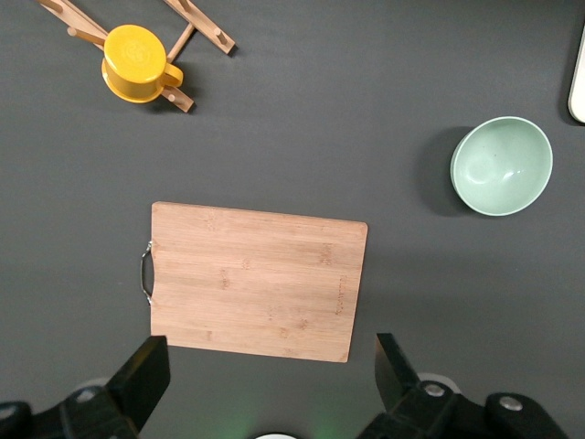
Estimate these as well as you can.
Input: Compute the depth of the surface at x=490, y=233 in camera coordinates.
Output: About 21.7 in.
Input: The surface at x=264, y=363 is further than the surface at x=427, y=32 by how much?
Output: About 4.2 in.
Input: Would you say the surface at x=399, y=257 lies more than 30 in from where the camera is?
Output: No.
